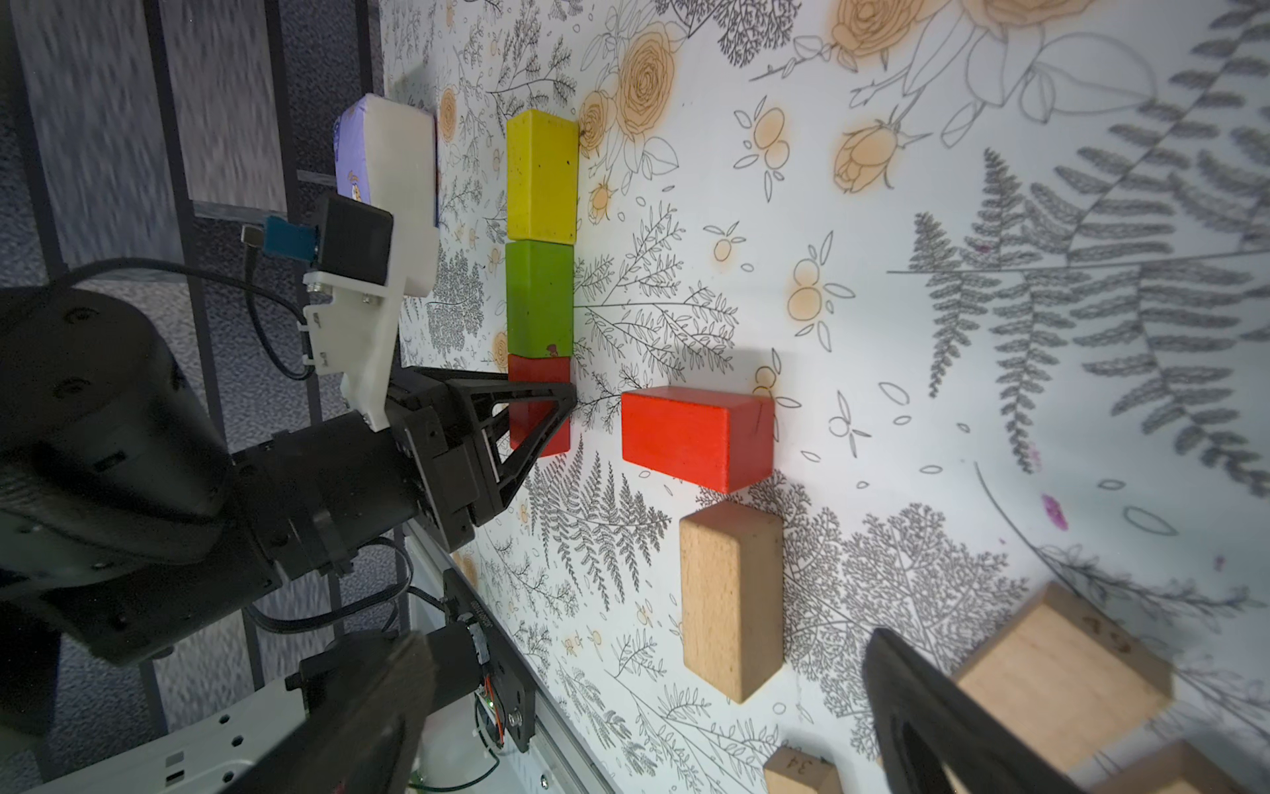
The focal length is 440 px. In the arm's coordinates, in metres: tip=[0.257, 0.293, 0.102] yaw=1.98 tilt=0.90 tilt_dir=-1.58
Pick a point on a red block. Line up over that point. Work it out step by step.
Red block: pixel (698, 434)
Spot straight below the gripper: (845, 531)
Offset right in the image ≈ -0.042 m
Offset up in the image ≈ 0.030 m
Image right, in the arm's axes = (cos(yaw), sin(yaw)) = (cos(1.98), sin(1.98)) = (-0.398, 0.917)
Image up, in the arm's axes = (-sin(yaw), cos(yaw)) = (-0.917, -0.398)
Move = offset right × image right + offset up × image up = -0.042 × (-0.398, 0.917) + 0.030 × (-0.917, -0.398) = (-0.011, -0.050) m
Goal = tip + move = (0.257, 0.293) + (-0.011, -0.050) = (0.246, 0.243) m
Distance to move = √((-0.011)² + (-0.050)²) = 0.051 m
Lined up already (within 0.02 m)? 0.051 ≥ 0.02, so no
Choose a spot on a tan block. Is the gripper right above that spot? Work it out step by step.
Tan block: pixel (729, 536)
Spot straight below the gripper: (845, 531)
Offset right in the image ≈ -0.029 m
Offset up in the image ≈ -0.003 m
Image right, in the arm's axes = (cos(yaw), sin(yaw)) = (cos(1.98), sin(1.98)) = (-0.398, 0.917)
Image up, in the arm's axes = (-sin(yaw), cos(yaw)) = (-0.917, -0.398)
Move = offset right × image right + offset up × image up = -0.029 × (-0.398, 0.917) + (-0.003) × (-0.917, -0.398) = (0.014, -0.025) m
Goal = tip + move = (0.257, 0.293) + (0.014, -0.025) = (0.271, 0.268) m
Distance to move = √(0.014² + (-0.025)²) = 0.029 m
Lined up (within 0.02 m)? 0.029 ≥ 0.02, so no
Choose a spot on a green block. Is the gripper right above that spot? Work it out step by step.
Green block: pixel (540, 263)
Spot straight below the gripper: (845, 531)
Offset right in the image ≈ -0.166 m
Offset up in the image ≈ 0.100 m
Image right, in the arm's axes = (cos(yaw), sin(yaw)) = (cos(1.98), sin(1.98)) = (-0.398, 0.917)
Image up, in the arm's axes = (-sin(yaw), cos(yaw)) = (-0.917, -0.398)
Move = offset right × image right + offset up × image up = -0.166 × (-0.398, 0.917) + 0.100 × (-0.917, -0.398) = (-0.026, -0.192) m
Goal = tip + move = (0.257, 0.293) + (-0.026, -0.192) = (0.231, 0.101) m
Distance to move = √((-0.026)² + (-0.192)²) = 0.194 m
Lined up (within 0.02 m)? 0.194 ≥ 0.02, so no
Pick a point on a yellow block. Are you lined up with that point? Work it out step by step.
Yellow block: pixel (540, 133)
Spot straight below the gripper: (845, 531)
Offset right in the image ≈ -0.157 m
Offset up in the image ≈ 0.160 m
Image right, in the arm's axes = (cos(yaw), sin(yaw)) = (cos(1.98), sin(1.98)) = (-0.398, 0.917)
Image up, in the arm's axes = (-sin(yaw), cos(yaw)) = (-0.917, -0.398)
Move = offset right × image right + offset up × image up = -0.157 × (-0.398, 0.917) + 0.160 × (-0.917, -0.398) = (-0.084, -0.208) m
Goal = tip + move = (0.257, 0.293) + (-0.084, -0.208) = (0.173, 0.085) m
Distance to move = √((-0.084)² + (-0.208)²) = 0.224 m
Lined up (within 0.02 m)? 0.224 ≥ 0.02, so no
